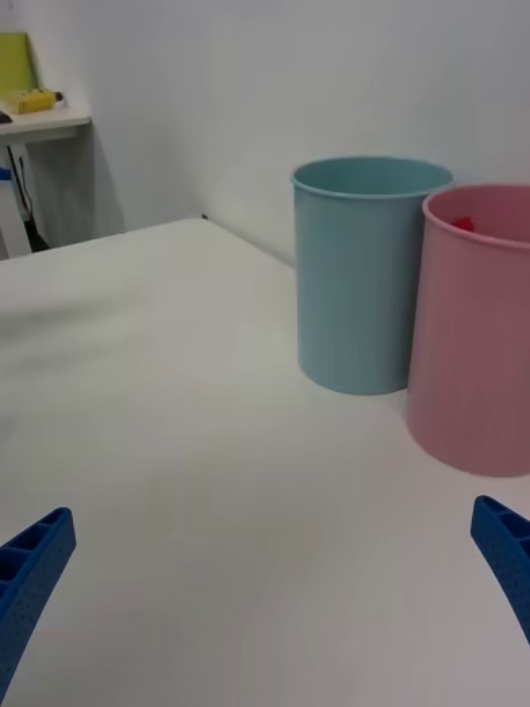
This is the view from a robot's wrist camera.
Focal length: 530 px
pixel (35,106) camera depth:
1.764 m
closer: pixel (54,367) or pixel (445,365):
pixel (445,365)
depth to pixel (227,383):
0.623 m
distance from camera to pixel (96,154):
1.705 m
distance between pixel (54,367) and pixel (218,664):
0.437 m
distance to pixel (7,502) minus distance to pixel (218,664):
0.130 m
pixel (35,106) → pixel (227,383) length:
1.591 m
